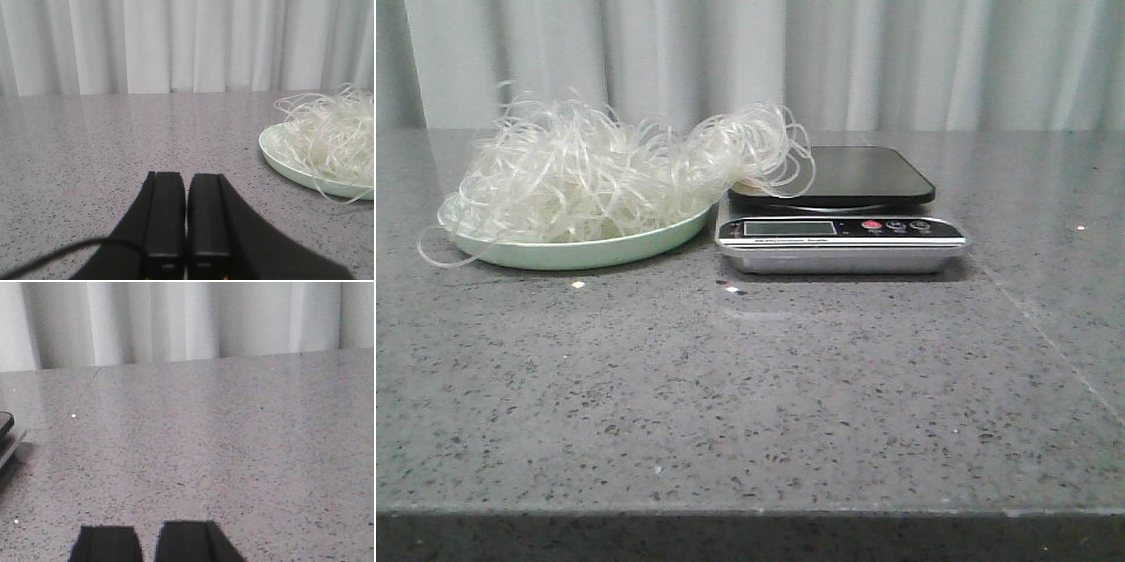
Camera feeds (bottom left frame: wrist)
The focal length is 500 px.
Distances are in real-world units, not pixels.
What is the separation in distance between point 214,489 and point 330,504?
0.079 meters

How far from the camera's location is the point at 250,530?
324 mm

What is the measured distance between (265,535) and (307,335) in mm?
452

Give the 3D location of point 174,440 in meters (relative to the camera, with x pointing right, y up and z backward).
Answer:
(-0.011, -0.017, -0.455)

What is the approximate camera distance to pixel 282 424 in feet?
1.572

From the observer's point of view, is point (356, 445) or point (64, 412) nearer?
point (356, 445)

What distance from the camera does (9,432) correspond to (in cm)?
42.6

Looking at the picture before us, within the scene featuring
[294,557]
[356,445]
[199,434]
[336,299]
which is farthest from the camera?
[336,299]

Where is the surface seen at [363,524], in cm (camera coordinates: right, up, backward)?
(10.8, -6.4, -32.6)

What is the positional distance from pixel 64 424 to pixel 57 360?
10.42 inches

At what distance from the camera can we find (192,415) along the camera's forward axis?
0.511 m

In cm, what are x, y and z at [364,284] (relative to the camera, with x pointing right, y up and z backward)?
(23.2, 18.2, -69.6)

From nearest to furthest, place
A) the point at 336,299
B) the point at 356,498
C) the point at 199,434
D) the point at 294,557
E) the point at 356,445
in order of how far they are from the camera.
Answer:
the point at 294,557
the point at 356,498
the point at 356,445
the point at 199,434
the point at 336,299

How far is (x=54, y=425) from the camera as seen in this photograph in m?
0.501

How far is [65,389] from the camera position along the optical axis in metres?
0.612

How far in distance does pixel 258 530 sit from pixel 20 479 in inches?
7.55

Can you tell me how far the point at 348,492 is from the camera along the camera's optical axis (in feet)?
1.192

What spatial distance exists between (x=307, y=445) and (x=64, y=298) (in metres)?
0.437

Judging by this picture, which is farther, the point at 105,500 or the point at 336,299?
the point at 336,299

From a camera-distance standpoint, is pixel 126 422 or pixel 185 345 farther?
pixel 185 345

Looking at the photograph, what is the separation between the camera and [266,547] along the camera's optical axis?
0.307 meters

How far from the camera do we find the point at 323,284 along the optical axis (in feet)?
2.255
